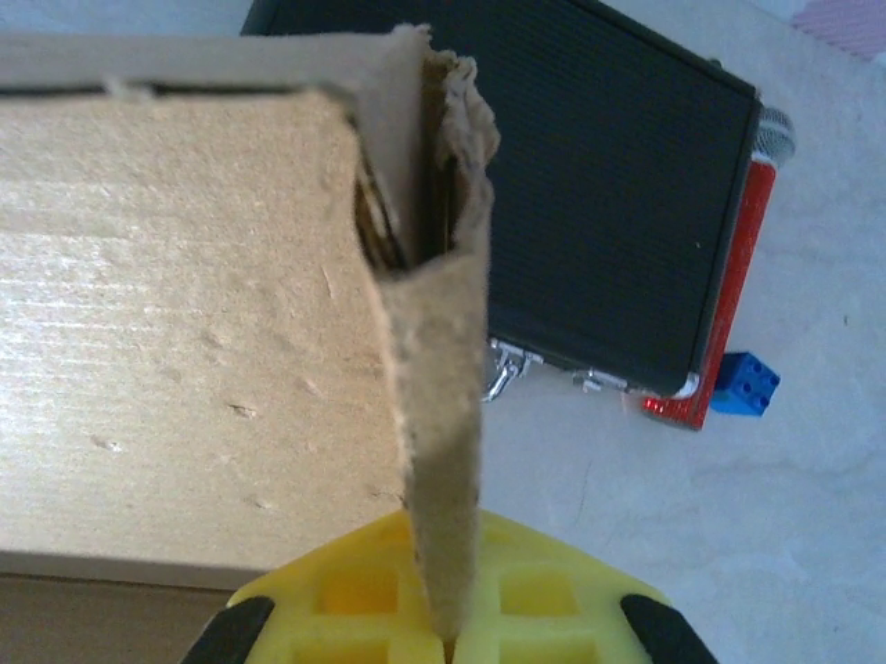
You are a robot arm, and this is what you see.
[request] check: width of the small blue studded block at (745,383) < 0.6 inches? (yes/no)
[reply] No
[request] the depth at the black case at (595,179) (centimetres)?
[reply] 30.1 centimetres from the camera.
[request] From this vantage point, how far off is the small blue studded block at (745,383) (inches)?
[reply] The small blue studded block at (745,383) sits about 13.8 inches away.
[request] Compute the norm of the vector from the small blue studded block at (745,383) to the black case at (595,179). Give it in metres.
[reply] 0.171 metres
